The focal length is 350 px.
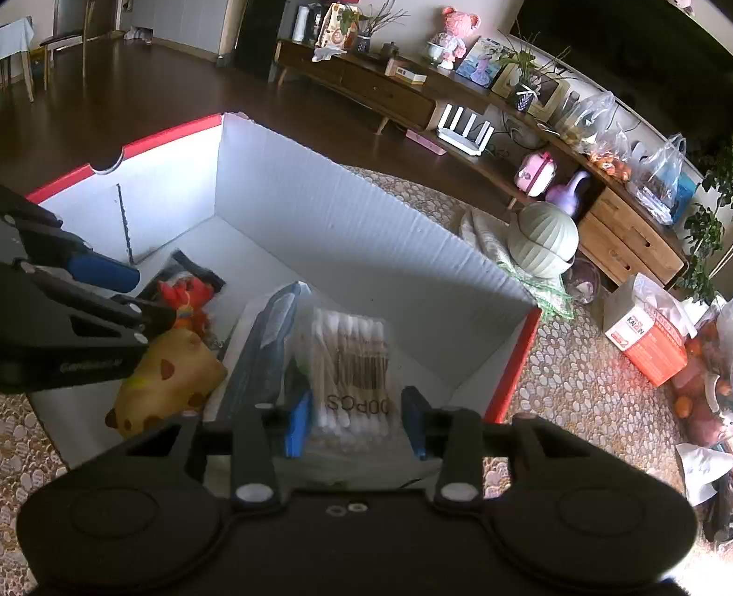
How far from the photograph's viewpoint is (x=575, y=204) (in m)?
1.286

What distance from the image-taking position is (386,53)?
157.4cm

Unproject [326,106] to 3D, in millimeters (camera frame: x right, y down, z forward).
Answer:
(-236, -1161, 1869)

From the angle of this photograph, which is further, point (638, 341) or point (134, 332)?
point (638, 341)

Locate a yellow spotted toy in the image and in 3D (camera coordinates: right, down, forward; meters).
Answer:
(170, 376), at (-0.103, 0.040, 0.159)

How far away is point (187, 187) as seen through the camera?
0.839 ft

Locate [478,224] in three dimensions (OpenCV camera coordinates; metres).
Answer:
(0.141, -0.093, 0.414)

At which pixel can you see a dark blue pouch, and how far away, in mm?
(268, 357), 156 mm

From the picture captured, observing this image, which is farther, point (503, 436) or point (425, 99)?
point (425, 99)

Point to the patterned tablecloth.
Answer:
(553,367)

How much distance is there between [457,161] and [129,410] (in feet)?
6.393

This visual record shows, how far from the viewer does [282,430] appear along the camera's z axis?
9.5 centimetres

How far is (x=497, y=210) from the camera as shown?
157.0cm

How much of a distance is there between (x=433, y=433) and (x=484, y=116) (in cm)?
178.2

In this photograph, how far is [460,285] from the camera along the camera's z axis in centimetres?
21.2

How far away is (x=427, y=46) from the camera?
1438 millimetres

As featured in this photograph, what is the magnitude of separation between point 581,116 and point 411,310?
1.456 meters

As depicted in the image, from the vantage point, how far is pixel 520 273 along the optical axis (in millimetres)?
381

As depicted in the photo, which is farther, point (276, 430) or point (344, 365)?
point (344, 365)

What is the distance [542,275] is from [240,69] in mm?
2604
